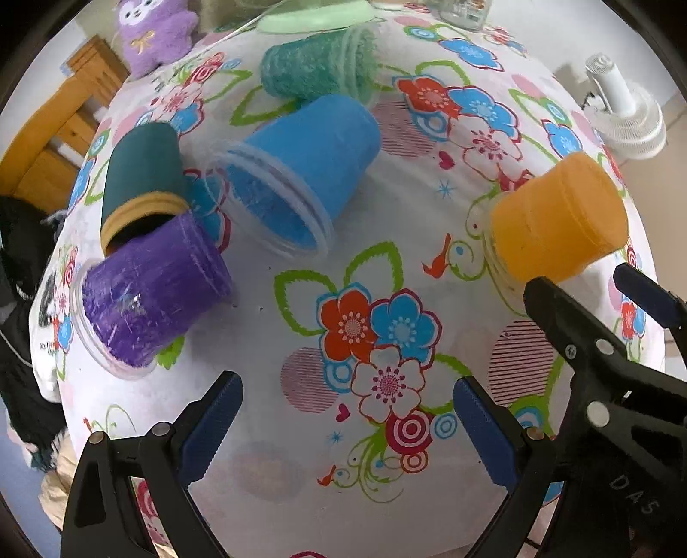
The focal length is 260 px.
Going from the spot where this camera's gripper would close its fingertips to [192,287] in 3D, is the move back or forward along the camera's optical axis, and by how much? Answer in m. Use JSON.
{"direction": "back", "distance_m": 0.022}

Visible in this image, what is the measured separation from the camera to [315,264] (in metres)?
0.153

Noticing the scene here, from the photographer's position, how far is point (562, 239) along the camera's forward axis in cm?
9.2

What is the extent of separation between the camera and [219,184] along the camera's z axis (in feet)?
0.538

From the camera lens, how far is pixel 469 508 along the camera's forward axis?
12.6 centimetres

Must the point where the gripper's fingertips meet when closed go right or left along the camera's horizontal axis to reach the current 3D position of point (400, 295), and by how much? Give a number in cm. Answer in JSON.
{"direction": "right", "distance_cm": 3.2}

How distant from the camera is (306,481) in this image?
0.437 ft

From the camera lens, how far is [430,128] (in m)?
0.167

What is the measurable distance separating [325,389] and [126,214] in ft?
0.498

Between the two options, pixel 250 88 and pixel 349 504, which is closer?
pixel 349 504

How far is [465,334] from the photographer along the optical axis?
0.145m

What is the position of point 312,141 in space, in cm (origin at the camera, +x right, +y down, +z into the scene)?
(-1.5, -6.9, 10.1)

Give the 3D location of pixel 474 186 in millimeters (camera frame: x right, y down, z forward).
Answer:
(91, -80, 159)

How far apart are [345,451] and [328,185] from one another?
0.466 ft

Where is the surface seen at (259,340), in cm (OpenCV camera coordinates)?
(-5.1, 2.4, 14.7)

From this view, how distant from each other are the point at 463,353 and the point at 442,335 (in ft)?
0.057

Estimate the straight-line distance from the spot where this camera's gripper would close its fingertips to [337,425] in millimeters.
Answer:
39

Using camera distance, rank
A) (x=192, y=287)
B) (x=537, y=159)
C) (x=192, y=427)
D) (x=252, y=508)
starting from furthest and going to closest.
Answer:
(x=537, y=159) → (x=252, y=508) → (x=192, y=287) → (x=192, y=427)

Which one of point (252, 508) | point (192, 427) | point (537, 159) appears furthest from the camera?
point (537, 159)

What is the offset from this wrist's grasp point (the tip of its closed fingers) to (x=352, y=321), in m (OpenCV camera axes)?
(0.004, -0.022, 0.017)

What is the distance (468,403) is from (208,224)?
18.6 cm

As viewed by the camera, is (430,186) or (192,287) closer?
(192,287)

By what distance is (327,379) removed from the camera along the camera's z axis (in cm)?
14.3

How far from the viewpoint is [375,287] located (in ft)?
0.493

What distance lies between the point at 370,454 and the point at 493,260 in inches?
5.64

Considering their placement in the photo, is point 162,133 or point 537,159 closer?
point 162,133

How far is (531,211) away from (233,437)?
215 millimetres
